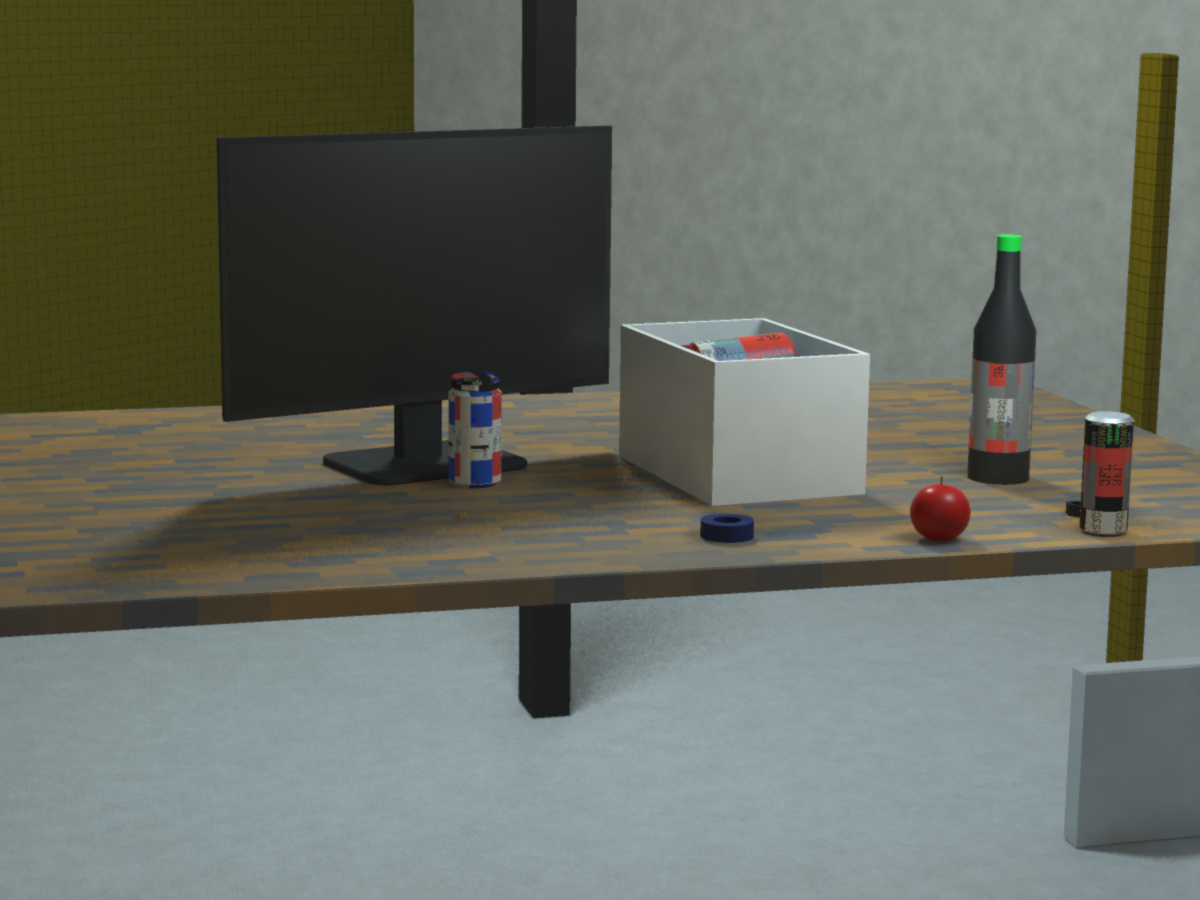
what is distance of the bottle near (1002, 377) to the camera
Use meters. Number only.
2.88
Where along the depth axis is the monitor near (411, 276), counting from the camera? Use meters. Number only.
2.91
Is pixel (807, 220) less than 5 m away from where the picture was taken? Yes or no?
no
